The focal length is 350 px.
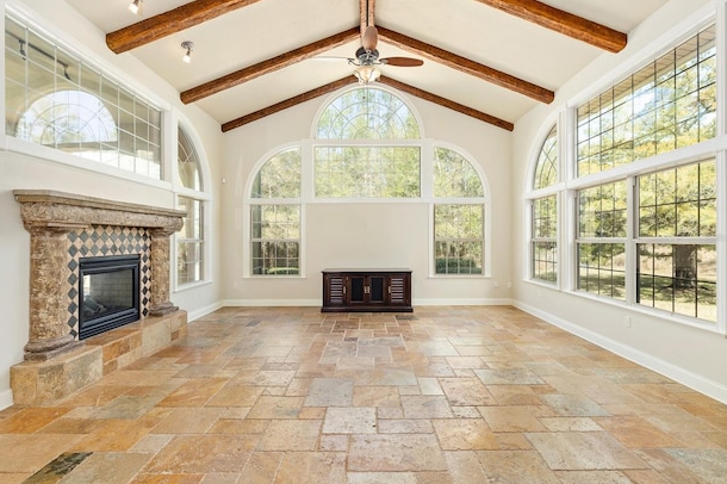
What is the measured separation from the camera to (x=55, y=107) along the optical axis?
3.38 metres

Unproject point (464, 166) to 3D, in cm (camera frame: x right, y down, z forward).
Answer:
(207, -156, 710)

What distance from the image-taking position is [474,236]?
7.13 metres

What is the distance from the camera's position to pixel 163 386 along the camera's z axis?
3213 mm

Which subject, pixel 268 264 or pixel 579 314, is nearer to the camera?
pixel 579 314

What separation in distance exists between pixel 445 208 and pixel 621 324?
3734 mm

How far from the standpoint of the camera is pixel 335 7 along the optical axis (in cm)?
465

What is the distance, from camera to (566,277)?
5.12 metres

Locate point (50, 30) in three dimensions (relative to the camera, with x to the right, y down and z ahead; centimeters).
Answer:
(-288, -195, 321)

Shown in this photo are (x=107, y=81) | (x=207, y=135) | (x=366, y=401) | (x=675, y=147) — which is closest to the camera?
(x=366, y=401)

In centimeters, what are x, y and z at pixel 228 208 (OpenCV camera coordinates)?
(-269, -68, 697)

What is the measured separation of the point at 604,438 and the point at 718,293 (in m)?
1.70

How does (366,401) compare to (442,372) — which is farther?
(442,372)

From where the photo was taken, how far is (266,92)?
629 centimetres

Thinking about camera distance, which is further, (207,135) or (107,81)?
(207,135)

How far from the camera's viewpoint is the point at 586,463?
6.83 ft

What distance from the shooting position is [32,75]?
316 centimetres

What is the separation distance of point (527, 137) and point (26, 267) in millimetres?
7077

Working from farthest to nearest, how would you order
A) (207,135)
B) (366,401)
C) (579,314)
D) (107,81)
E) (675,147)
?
1. (207,135)
2. (579,314)
3. (107,81)
4. (675,147)
5. (366,401)

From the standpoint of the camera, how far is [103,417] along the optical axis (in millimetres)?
2674

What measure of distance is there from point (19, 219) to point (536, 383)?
4703 millimetres

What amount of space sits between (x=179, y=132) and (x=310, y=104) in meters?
2.54

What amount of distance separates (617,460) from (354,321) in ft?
13.2
